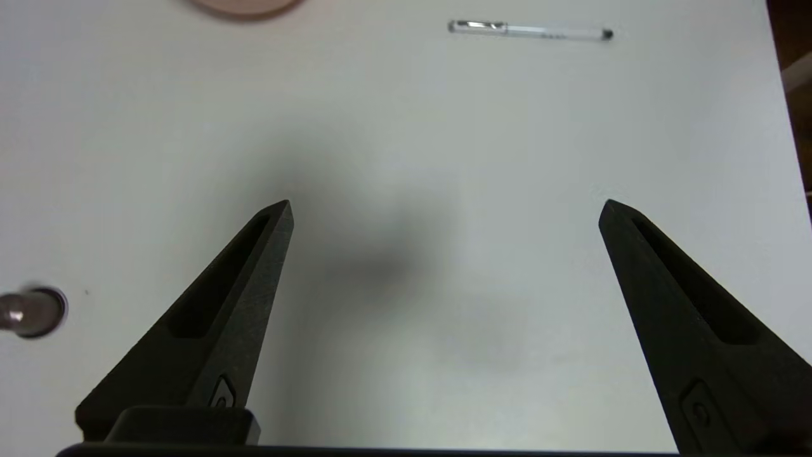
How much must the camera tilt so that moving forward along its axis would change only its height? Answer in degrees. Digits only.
16

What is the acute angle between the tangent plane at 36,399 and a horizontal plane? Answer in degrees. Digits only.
0

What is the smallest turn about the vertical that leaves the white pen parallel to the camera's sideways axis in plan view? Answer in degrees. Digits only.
2

